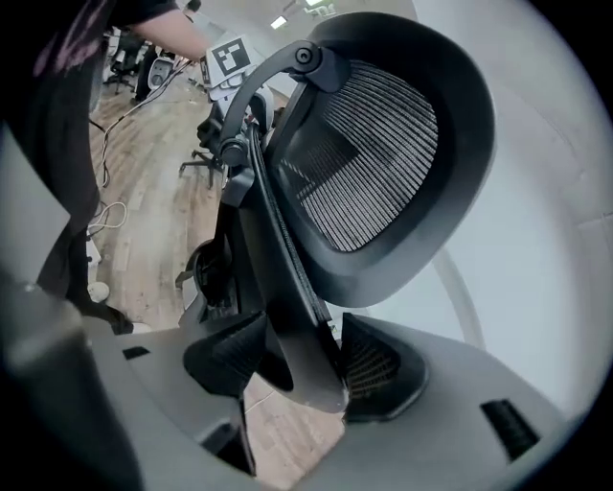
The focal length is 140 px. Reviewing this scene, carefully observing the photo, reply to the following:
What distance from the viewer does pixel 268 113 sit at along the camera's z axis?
0.772ft

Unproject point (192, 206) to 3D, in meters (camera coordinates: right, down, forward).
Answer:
(-1.058, -0.342, 1.109)

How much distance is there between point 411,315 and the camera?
1.170 metres

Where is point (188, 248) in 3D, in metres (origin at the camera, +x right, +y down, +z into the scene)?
(-0.907, 0.038, 0.915)

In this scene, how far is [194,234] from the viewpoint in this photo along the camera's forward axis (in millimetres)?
1012

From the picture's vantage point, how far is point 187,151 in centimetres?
131.4

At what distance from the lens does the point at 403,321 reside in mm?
1200

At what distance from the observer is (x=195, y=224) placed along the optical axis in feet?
3.476

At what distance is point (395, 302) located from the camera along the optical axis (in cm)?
128.1

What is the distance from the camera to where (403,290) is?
4.111 ft

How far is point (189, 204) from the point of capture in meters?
1.084
